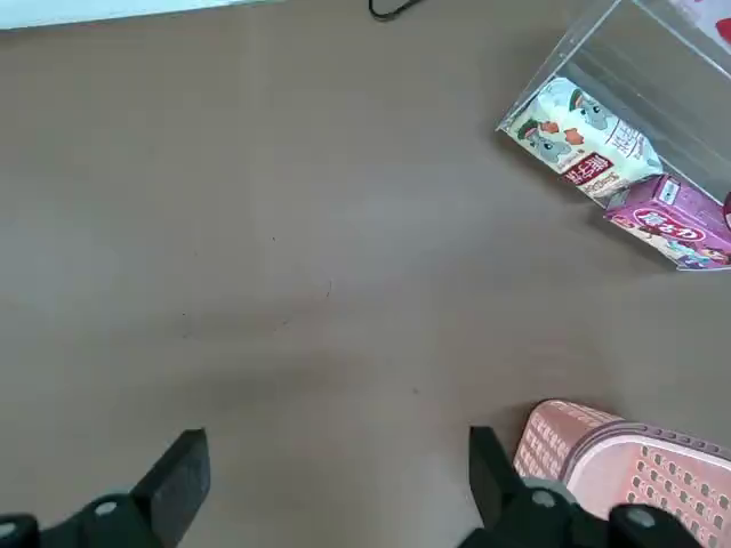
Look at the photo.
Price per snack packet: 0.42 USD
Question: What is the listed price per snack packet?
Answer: The listed price is 0.42 USD per snack packet.

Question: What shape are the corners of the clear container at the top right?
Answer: Angular, like a box

Question: distance from camera to the spot at column 197, row 327 (m)?
Answer: 0.59 metres

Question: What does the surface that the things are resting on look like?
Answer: A smooth, plain grey-brown surface

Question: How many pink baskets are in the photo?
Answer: There is one pink basket.

Question: Find the depth of the pink basket at pixel column 623, row 462. I need it in m.
Answer: 0.60 metres

Question: How far off is the spot at column 178, row 139 from the spot at column 59, row 348 (m)?
Answer: 0.32 metres

